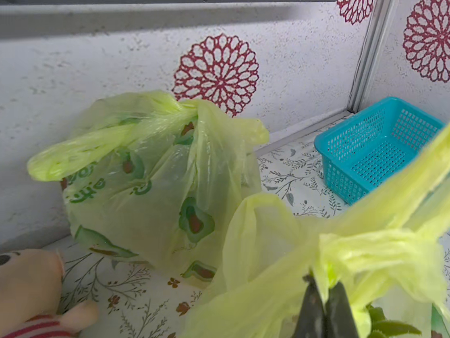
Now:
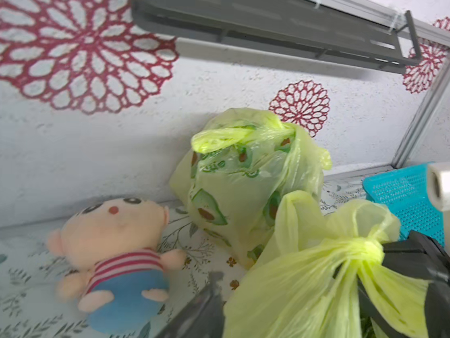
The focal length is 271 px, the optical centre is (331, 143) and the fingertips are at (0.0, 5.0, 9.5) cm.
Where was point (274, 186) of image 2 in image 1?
[183, 194]
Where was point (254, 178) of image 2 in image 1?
[147, 193]
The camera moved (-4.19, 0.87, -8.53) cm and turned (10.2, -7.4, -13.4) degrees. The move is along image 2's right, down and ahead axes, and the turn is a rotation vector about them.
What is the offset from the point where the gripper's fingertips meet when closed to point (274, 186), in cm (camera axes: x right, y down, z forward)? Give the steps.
Match in image 1: (183, 194)
Lens distortion: small
Without the rotation = (183, 194) rotated by (-10.2, 7.4, 13.4) degrees = (208, 209)
Parallax in x = 208 - 274 = -66 px
Pixels from centre = 208 - 331 = -123 px
Depth = (focal length · move right - pixels from centre · move ahead) / parallax = (271 · (-4.19) - (-123) · (-8.53)) / (-66) = (-1135.49 - 1049.19) / (-66) = -2184.68 / (-66) = 33.1 cm
Right of the camera ≈ -7.1 cm
Down from the camera ≈ 5.0 cm
From the fingertips = (right, down, depth) - fingertips = (-7.1, 5.0, 33.1) - (0.0, 5.0, 9.5) = (-7.1, 0.0, 23.6) cm
Between the fingers? no
